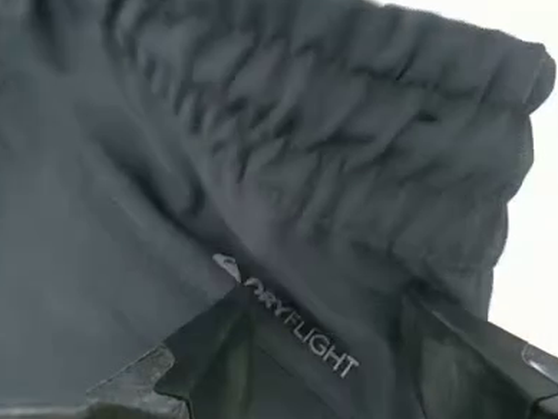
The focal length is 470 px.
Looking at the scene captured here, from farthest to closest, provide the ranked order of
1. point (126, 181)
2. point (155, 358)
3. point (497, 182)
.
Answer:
point (126, 181)
point (497, 182)
point (155, 358)

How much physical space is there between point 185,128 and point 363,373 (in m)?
0.082

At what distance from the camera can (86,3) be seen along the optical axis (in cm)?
14.7

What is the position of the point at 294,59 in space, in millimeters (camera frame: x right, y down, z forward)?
(4, -38, 119)

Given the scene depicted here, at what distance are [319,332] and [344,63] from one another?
66 millimetres

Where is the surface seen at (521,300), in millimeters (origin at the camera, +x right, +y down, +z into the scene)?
(70, 26, 132)

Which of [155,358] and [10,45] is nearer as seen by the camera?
[155,358]

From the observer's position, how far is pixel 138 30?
138 mm

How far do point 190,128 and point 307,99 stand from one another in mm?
36

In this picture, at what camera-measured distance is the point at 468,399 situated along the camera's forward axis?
7.2 cm

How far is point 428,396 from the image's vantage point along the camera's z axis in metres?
0.088

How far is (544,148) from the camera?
0.474 feet

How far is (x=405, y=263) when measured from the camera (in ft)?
0.352

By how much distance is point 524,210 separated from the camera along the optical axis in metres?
0.140

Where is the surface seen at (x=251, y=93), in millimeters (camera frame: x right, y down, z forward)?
(-7, -30, 123)

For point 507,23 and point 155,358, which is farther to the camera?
point 507,23

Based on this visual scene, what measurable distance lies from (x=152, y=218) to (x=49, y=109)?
0.057m

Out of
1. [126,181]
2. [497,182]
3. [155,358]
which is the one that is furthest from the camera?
[126,181]

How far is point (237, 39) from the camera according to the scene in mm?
125

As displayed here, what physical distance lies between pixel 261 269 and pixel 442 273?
0.045 meters

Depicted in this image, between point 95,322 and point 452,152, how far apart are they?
0.370 ft

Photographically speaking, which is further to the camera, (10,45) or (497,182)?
(10,45)

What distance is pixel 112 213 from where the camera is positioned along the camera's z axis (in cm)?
14.6
